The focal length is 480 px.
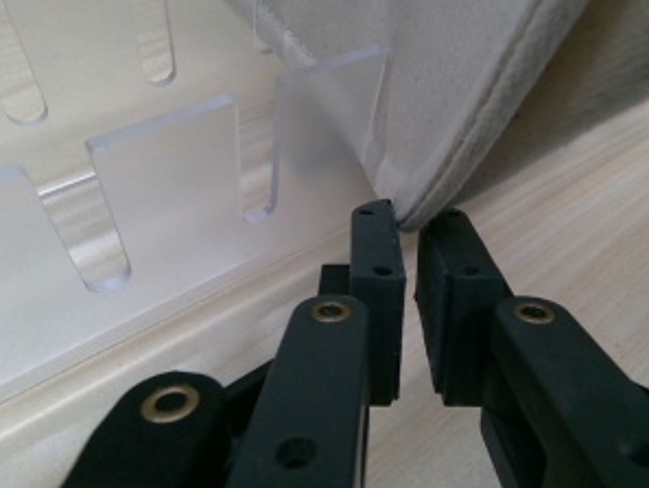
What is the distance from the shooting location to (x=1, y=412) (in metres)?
0.130

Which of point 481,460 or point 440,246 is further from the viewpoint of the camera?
point 481,460

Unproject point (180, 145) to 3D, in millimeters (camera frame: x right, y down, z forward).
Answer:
(-29, -20, 99)

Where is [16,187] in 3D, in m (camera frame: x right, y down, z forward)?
(-0.052, -0.010, 0.086)

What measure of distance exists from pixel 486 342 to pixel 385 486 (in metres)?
0.063

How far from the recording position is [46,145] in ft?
0.538

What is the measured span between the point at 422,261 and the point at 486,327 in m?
0.024

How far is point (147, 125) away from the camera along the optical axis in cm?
9.2

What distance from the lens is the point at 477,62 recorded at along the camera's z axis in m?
0.081

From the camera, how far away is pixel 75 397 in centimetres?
13.3

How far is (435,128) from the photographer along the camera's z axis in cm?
9.4

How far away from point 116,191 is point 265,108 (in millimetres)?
97

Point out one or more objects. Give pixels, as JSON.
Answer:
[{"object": "clear slotted rack", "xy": [75, 233]}]

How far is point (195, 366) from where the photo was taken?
0.453 feet

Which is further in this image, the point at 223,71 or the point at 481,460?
the point at 223,71

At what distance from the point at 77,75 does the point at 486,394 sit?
6.03 inches

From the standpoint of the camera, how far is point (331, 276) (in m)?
0.096

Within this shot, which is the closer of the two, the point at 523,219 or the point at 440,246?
the point at 440,246
